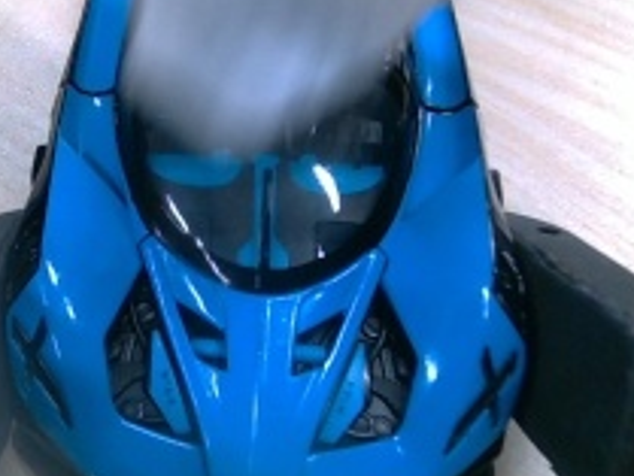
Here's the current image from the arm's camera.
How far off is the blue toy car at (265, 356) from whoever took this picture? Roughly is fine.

7 centimeters.

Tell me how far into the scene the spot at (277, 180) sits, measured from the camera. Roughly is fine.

8 centimeters.

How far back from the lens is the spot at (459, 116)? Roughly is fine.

9 centimeters.

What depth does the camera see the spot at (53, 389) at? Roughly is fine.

7 centimeters.

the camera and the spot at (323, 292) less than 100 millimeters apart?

Yep.

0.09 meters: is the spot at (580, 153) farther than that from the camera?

Yep.

